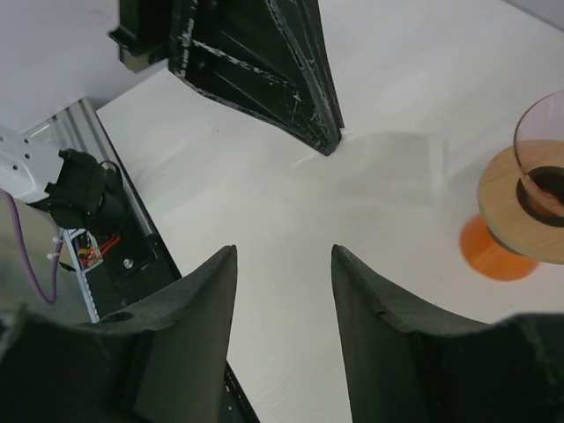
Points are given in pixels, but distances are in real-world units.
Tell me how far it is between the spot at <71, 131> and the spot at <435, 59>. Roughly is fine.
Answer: Roughly 0.67 m in a straight line.
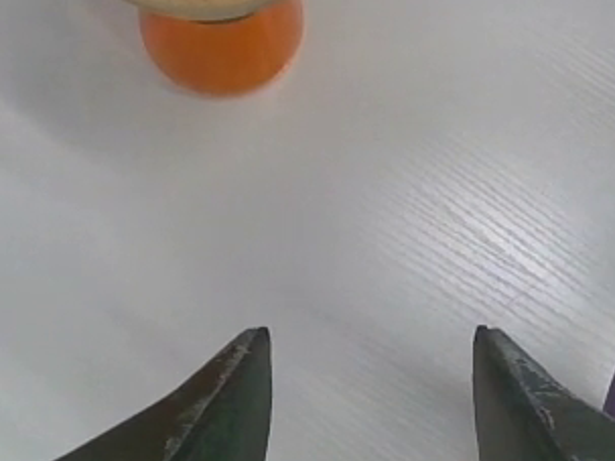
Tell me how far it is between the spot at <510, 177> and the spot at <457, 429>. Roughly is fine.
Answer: Roughly 0.14 m in a straight line.
